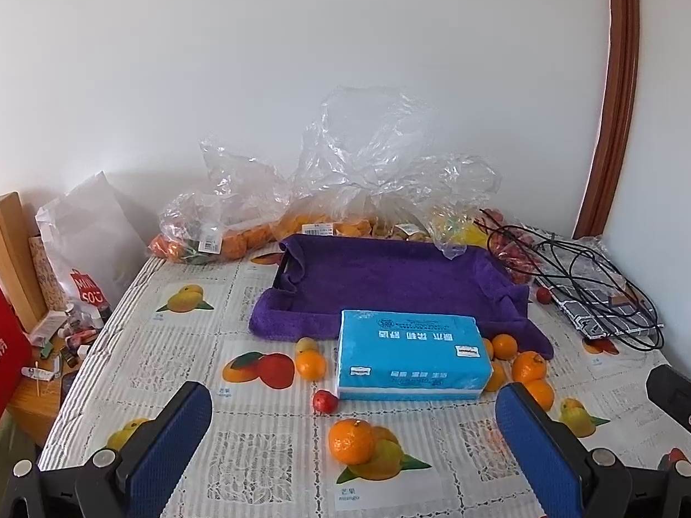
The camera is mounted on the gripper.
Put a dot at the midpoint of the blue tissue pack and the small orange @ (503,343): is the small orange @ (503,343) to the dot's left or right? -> Right
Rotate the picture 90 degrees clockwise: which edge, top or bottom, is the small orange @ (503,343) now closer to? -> Bottom
